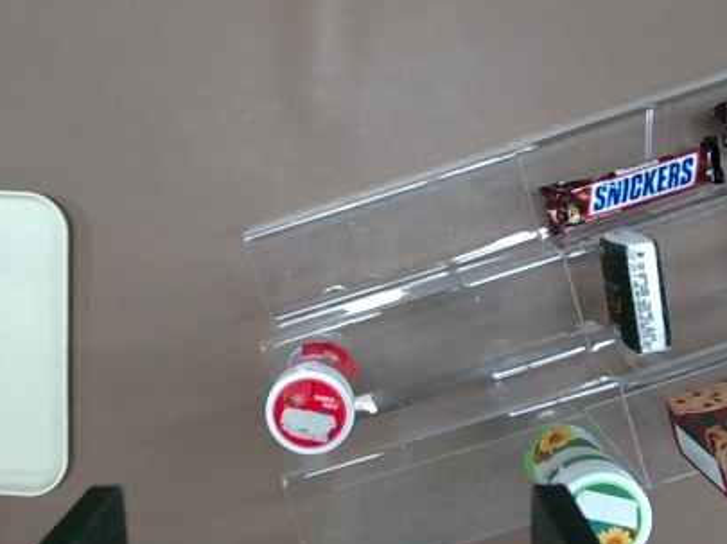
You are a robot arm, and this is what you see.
The z-distance from the camera to the point at (54, 476) is 0.624 m.
The distance between the lens and the point at (92, 408) is 0.616 m.
The camera depth at the point at (471, 438) is 0.538 m.
Between the point at (257, 243) and the point at (284, 379), the one more in the foreground is the point at (284, 379).
The photo places the point at (135, 54) at a depth of 0.575 m.
The photo places the point at (264, 153) at a depth of 0.579 m.
